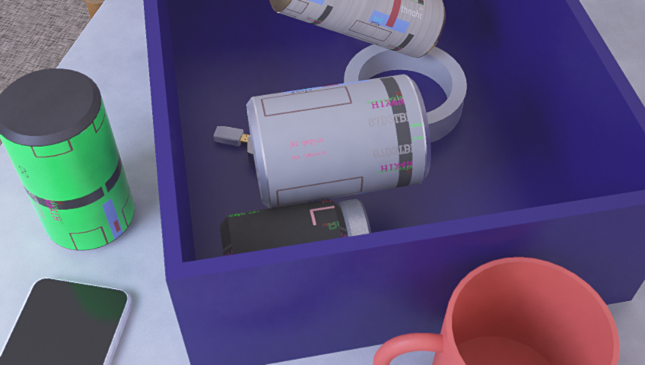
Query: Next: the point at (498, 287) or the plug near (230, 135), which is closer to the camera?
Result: The point at (498, 287).
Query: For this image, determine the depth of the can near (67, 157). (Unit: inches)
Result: 18.8 inches.
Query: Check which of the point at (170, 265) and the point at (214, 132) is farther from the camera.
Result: The point at (214, 132).
